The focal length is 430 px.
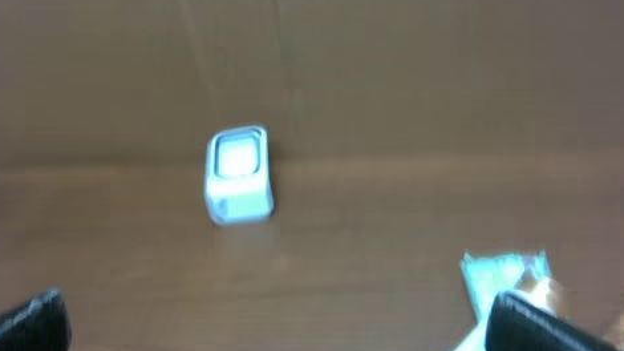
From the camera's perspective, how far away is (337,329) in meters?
0.48

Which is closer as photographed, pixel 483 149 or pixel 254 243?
pixel 254 243

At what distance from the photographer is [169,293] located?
551 mm

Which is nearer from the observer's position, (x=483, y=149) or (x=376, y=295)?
(x=376, y=295)

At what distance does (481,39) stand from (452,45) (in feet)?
0.12

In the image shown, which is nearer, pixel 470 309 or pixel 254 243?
pixel 470 309

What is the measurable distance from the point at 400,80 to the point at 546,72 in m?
0.19

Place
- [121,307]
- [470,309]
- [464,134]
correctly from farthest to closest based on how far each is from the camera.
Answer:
[464,134], [121,307], [470,309]

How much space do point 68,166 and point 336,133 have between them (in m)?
0.58

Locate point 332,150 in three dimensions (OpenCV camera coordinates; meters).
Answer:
(0.034, -0.043, 0.741)

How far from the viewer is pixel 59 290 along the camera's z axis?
58.4cm

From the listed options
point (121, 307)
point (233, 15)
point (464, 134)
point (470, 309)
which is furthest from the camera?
point (464, 134)

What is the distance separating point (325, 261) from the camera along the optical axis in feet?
1.83

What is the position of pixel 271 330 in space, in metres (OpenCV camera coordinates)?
(-0.046, 0.173, 0.488)

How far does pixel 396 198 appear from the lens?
0.63 meters

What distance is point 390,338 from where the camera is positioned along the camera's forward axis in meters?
0.46

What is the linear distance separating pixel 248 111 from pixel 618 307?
544 millimetres

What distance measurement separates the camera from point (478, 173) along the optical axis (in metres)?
0.65

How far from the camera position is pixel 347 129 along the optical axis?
27.98 inches

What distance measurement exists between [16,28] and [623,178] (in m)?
0.97

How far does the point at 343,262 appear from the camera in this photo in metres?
0.55

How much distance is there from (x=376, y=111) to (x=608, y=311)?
0.38 meters

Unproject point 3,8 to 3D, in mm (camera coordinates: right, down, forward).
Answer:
(-533, -288, 685)
